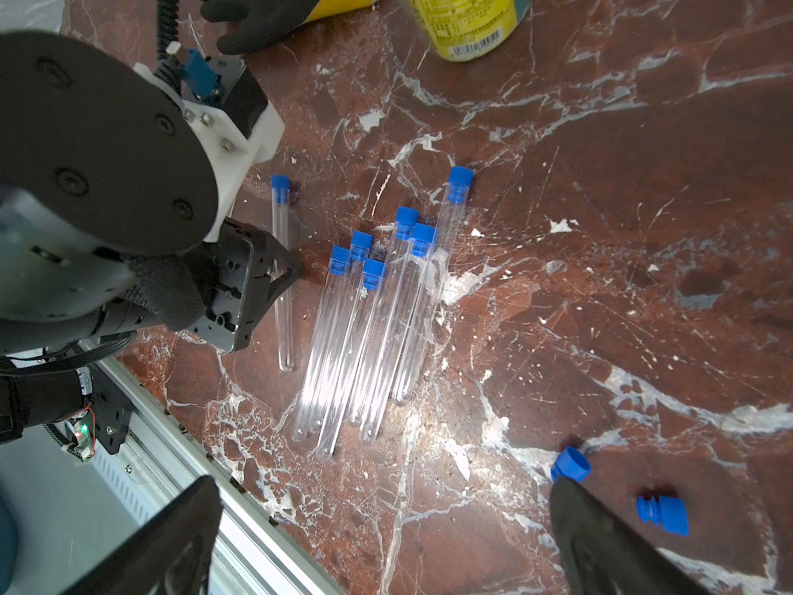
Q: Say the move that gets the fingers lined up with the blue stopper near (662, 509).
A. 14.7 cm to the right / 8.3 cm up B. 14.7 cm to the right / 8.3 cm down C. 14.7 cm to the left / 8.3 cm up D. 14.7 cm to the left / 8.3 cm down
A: B
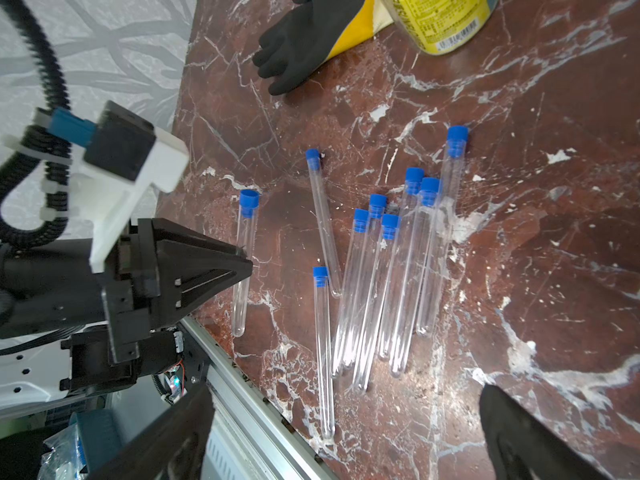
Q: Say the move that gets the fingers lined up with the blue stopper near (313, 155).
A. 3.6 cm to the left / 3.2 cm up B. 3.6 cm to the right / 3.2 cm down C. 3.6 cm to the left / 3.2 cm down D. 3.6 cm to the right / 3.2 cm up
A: A
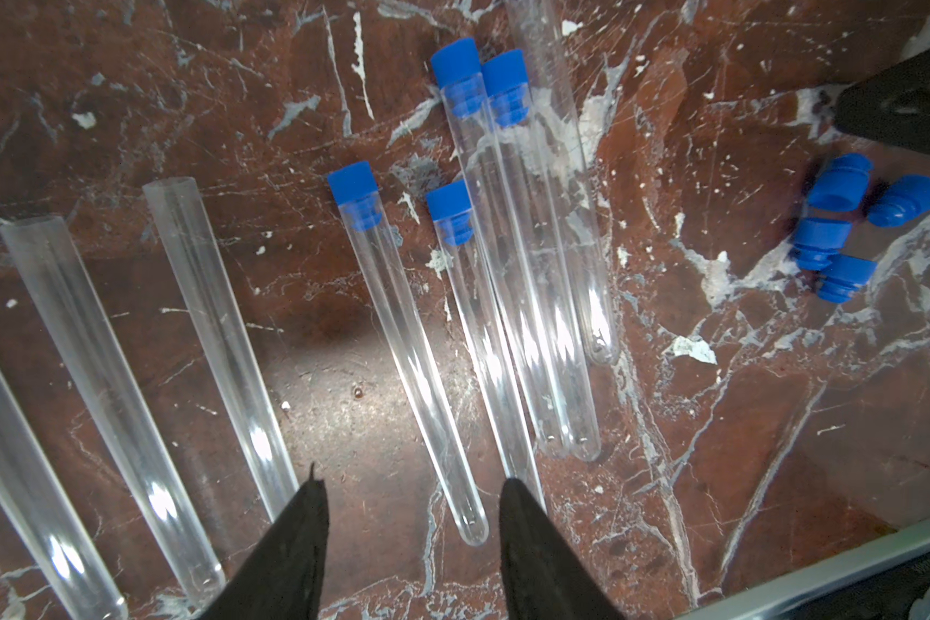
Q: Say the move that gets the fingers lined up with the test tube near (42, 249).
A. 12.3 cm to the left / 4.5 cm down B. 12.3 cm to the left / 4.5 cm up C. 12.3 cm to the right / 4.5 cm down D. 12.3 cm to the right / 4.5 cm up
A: B
